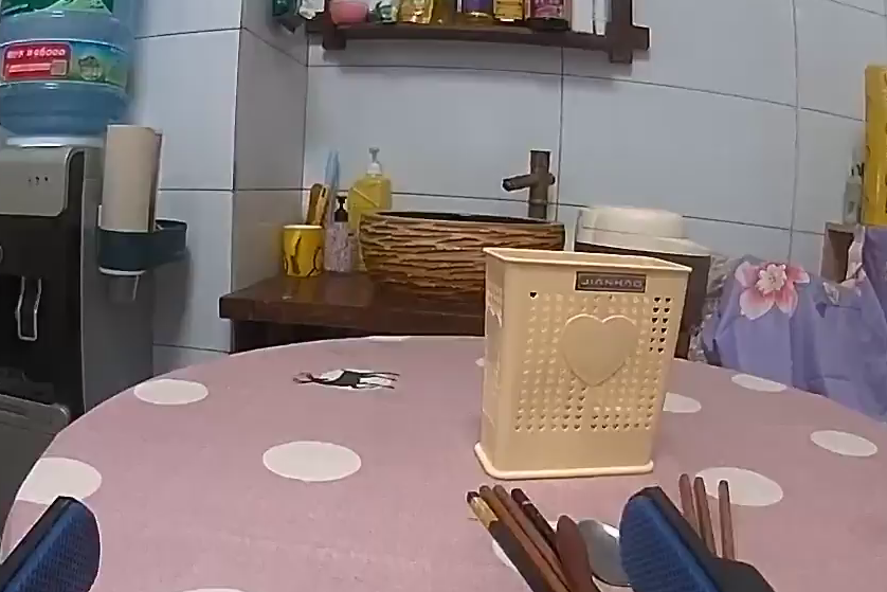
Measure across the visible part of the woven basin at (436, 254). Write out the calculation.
Physical size ≈ 13.3 cm
Edge pixels: (459, 295), (463, 215)
Size in the image = √((463 - 459)² + (295 - 215)²) = 80 px
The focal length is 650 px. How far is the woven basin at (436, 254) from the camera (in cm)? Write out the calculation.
Depth = focal length · physical size / size in the image = 650 · 13.3 / 80 = 108.1 cm
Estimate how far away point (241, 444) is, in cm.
48.5
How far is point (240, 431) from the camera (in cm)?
50.6
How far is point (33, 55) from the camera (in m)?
0.91
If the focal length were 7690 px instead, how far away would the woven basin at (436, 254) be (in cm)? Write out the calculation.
Depth = focal length · physical size / size in the image = 7690 · 13.3 / 80 = 1278.5 cm
